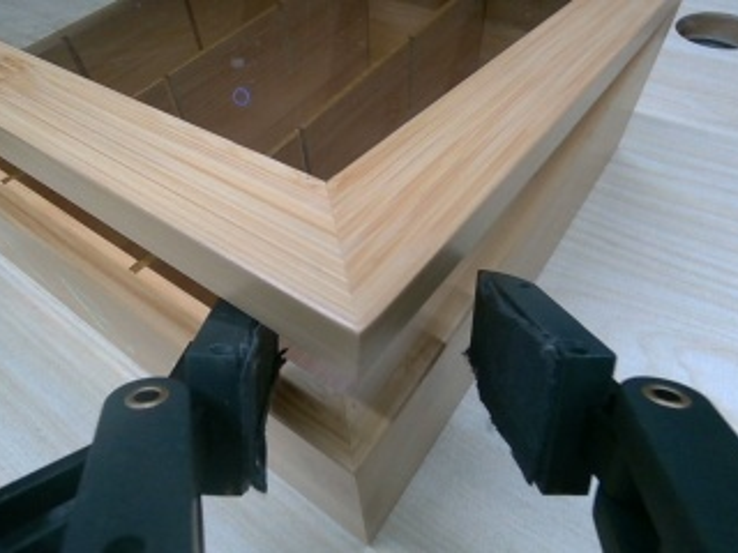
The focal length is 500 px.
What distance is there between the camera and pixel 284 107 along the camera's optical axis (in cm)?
26.1

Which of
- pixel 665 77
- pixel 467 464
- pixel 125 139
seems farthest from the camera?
pixel 665 77

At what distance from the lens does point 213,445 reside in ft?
0.23

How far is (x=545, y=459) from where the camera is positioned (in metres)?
0.07

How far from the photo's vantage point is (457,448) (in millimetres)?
174

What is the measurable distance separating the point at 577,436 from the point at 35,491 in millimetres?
72

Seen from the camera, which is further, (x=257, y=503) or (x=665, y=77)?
(x=665, y=77)

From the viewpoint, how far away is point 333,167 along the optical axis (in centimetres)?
19.0

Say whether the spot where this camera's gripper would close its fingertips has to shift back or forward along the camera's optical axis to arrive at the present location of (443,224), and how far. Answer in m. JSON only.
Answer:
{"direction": "back", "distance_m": 0.035}

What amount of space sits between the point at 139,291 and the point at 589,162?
0.17 meters

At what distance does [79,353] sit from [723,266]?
272 mm

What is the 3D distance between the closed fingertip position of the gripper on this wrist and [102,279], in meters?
0.07

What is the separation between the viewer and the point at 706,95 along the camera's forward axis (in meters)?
0.29

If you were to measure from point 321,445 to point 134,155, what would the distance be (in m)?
0.06

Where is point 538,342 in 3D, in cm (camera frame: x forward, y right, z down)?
(7.3, 2.4, 0.9)

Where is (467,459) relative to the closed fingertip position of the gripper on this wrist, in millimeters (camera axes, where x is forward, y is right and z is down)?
(59, 32, 55)

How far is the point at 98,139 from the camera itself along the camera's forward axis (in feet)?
0.30

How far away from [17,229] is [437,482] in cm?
16.2

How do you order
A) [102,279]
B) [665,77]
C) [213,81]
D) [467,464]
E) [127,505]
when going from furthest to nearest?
[665,77], [213,81], [467,464], [102,279], [127,505]

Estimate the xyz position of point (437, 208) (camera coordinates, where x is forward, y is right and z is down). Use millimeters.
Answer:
(80, 11, -11)

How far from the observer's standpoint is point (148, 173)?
0.281 feet

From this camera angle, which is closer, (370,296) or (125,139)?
(370,296)

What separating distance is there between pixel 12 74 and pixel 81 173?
6.2 centimetres

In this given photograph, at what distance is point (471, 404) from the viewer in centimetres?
18.3

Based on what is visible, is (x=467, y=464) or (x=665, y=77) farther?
(x=665, y=77)

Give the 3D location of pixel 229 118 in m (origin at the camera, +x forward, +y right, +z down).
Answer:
(0.233, -0.066, -0.075)

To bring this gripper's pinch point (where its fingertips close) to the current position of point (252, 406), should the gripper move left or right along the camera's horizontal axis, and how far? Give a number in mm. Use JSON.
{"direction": "left", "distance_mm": 18}
